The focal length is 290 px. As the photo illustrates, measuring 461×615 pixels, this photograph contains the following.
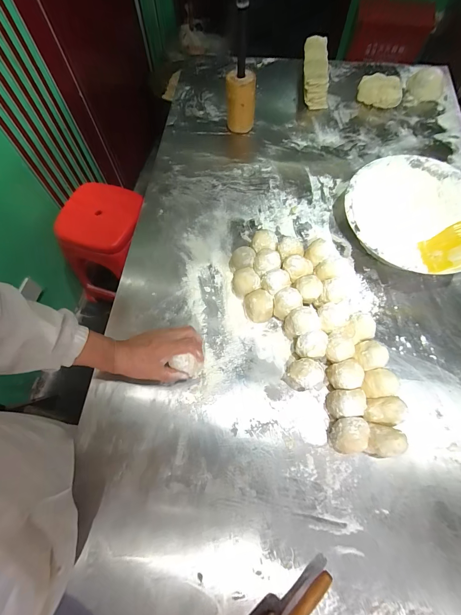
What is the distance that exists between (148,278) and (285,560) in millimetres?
534

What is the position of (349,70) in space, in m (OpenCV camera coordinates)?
(0.361, -0.718, 0.886)

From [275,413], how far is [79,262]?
3.834ft

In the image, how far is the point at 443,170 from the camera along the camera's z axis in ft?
2.03

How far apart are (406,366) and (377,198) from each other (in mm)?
347

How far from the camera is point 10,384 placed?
1056 mm

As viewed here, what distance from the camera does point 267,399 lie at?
52.0 cm

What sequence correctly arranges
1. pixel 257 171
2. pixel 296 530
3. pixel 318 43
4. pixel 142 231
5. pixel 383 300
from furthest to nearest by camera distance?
pixel 318 43, pixel 257 171, pixel 142 231, pixel 383 300, pixel 296 530

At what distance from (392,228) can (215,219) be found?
14.70 inches

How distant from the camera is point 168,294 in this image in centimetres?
60.3

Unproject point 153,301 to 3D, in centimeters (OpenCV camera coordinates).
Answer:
(-15.8, -1.1, 60.0)

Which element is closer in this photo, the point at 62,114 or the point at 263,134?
the point at 263,134

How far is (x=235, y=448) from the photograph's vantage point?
1.607 feet

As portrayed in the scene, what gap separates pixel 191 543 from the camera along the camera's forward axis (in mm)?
441

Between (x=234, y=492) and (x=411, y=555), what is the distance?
10.90 inches

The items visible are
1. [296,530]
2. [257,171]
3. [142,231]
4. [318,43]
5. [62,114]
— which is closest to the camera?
[296,530]

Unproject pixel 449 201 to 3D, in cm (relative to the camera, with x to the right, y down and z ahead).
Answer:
(45.9, -22.3, 61.1)

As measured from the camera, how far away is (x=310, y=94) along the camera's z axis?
79.2 centimetres

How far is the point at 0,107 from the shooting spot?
0.88 metres

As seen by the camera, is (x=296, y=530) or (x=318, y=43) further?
(x=318, y=43)

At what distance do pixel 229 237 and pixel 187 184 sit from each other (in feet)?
0.63

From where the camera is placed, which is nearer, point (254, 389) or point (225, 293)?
point (254, 389)

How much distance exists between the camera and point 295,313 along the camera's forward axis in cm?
52.1
